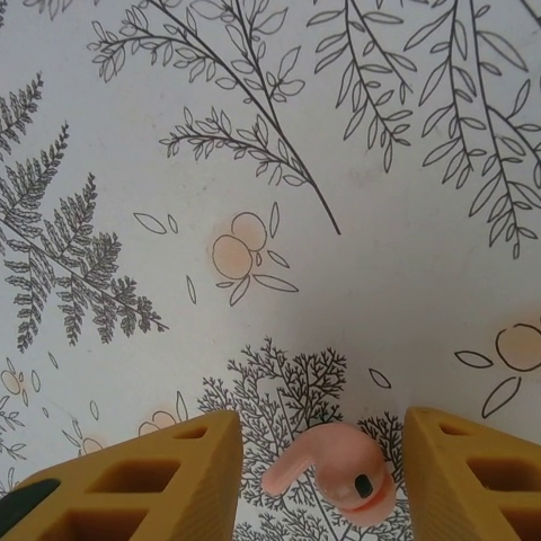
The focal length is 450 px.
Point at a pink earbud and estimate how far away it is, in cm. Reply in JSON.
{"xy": [338, 479], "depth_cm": 8.8}
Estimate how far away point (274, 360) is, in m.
0.101
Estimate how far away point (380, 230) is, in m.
0.086
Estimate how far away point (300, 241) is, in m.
0.092
